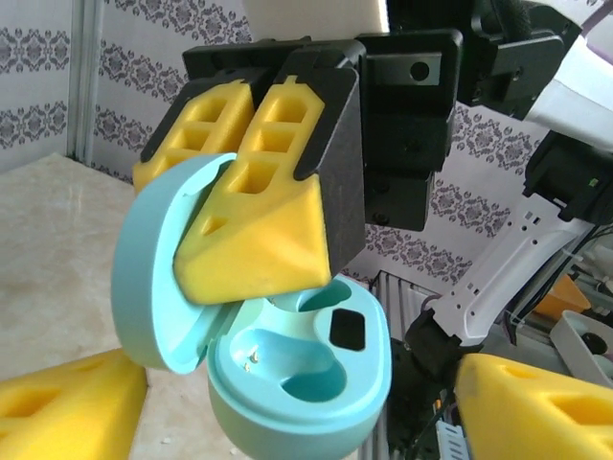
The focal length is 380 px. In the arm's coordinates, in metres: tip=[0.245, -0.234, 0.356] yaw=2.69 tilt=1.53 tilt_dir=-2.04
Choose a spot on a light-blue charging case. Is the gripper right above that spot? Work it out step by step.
Light-blue charging case: at (297, 383)
Where the gripper would land: (303, 370)
Error right in the image ≈ -0.003 m
Error up in the image ≈ -0.009 m
Image right, in the arm's axes = (cos(yaw), sin(yaw)) = (cos(2.69), sin(2.69)) = (-0.900, 0.436)
Image up, in the arm's axes = (-sin(yaw), cos(yaw)) = (-0.436, -0.900)
Move = error right × image right + error up × image up = -0.003 × (-0.900, 0.436) + (-0.009) × (-0.436, -0.900) = (0.007, 0.007) m
Target = tip + move = (0.245, -0.234) + (0.007, 0.007) = (0.252, -0.227) m
Distance to move = √(0.007² + 0.007²) = 0.010 m
Lined up (within 0.02 m)? 0.010 < 0.02, so yes
